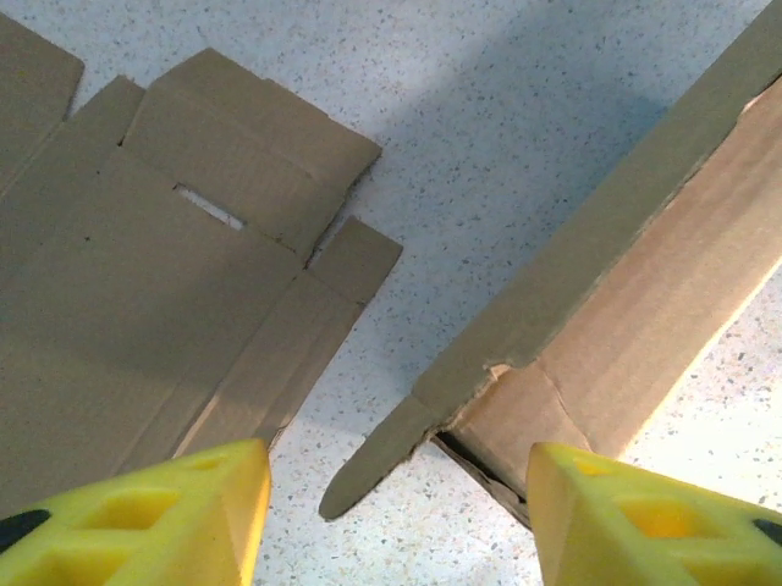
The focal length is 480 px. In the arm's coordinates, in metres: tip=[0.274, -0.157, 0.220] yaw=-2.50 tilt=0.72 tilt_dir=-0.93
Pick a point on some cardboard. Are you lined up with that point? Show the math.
Cardboard: pixel (574, 354)
Going straight down, the gripper lands at: (397, 460)
Offset right in the image ≈ 0.051 m
Offset up in the image ≈ 0.027 m
Image right, in the arm's axes = (cos(yaw), sin(yaw)) = (cos(-2.50), sin(-2.50)) = (-0.801, -0.598)
Image up, in the arm's axes = (-sin(yaw), cos(yaw)) = (0.598, -0.801)
Move = offset right * image right + offset up * image up = 0.051 * (-0.801, -0.598) + 0.027 * (0.598, -0.801) = (-0.025, -0.052) m
New position = tip + move = (0.274, -0.157) + (-0.025, -0.052) = (0.249, -0.209) m
Distance to move = sqrt((-0.025)^2 + (-0.052)^2) = 0.058 m
Lined up (within 0.02 m)? 0.058 >= 0.02, so no
